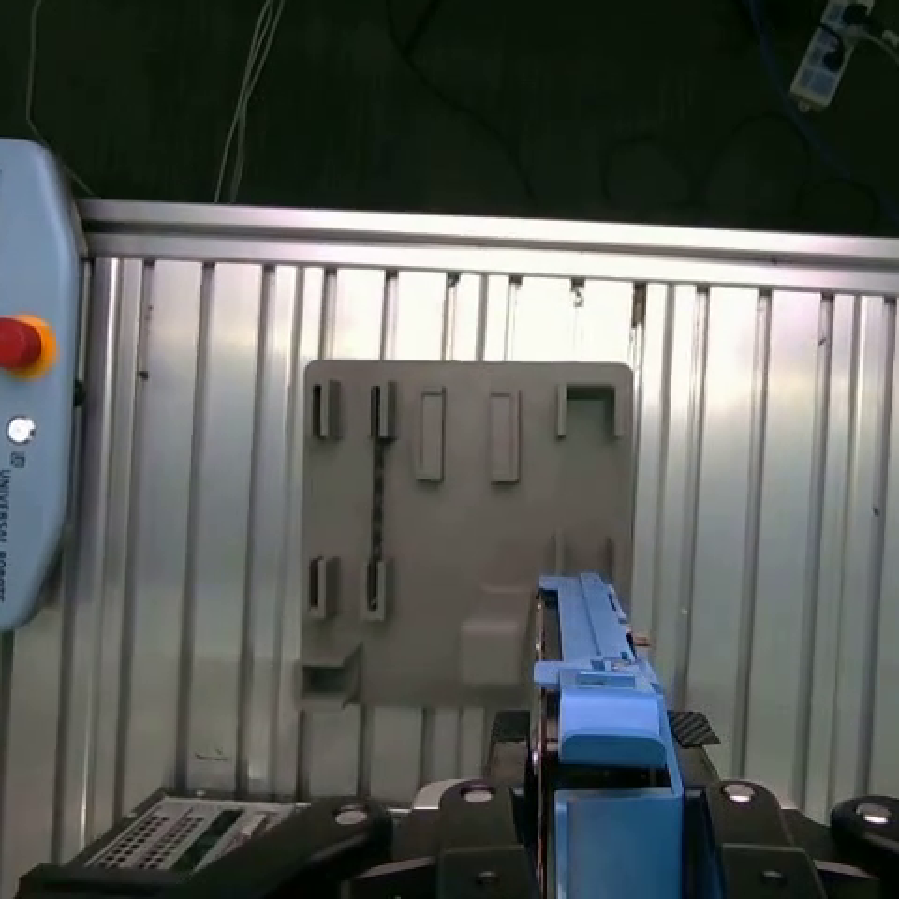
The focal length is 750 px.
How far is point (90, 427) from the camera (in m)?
0.48
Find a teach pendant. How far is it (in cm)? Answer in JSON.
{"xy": [0, 373], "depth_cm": 43.7}
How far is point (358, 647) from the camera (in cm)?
45.9
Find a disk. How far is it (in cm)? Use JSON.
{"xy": [598, 703], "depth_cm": 12.9}
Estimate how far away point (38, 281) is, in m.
0.44
